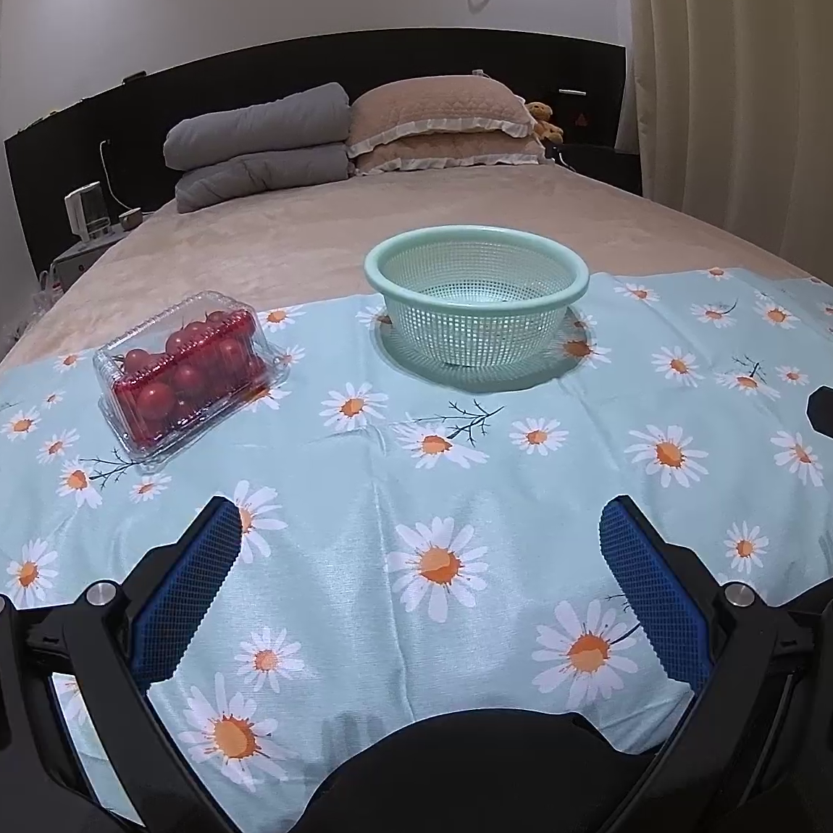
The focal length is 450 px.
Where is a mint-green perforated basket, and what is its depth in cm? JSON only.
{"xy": [526, 287], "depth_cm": 48.5}
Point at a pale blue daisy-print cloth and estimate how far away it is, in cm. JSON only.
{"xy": [421, 568], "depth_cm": 23.1}
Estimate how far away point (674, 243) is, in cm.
66.5
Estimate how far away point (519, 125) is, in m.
1.369
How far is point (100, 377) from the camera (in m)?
0.315
